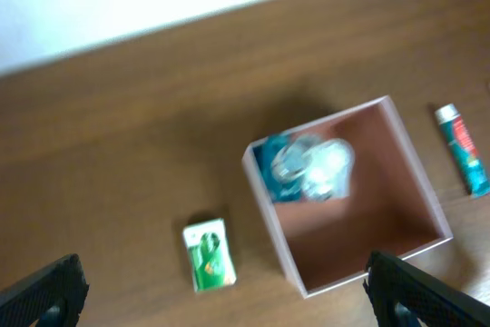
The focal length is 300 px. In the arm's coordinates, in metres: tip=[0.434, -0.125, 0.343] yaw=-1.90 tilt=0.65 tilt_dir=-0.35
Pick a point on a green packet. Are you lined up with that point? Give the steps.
Green packet: at (205, 236)
Spot straight below the gripper: (224, 233)
Offset right in the image ≈ -0.026 m
Offset up in the image ≈ -0.004 m
Image right, in the arm's axes = (cos(yaw), sin(yaw)) = (cos(-1.90), sin(-1.90)) = (-0.323, -0.946)
Image up, in the arm's axes = (-sin(yaw), cos(yaw)) = (0.946, -0.323)
Move = offset right · image right + offset up · image up = -0.026 · (-0.323, -0.946) + (-0.004) · (0.946, -0.323) = (0.005, 0.026) m
Target = tip + move = (0.434, -0.125) + (0.005, 0.026) = (0.439, -0.099) m
Length of the move = √(0.005² + 0.026²) = 0.026 m
Lined up (within 0.02 m)? 0.026 ≥ 0.02, so no
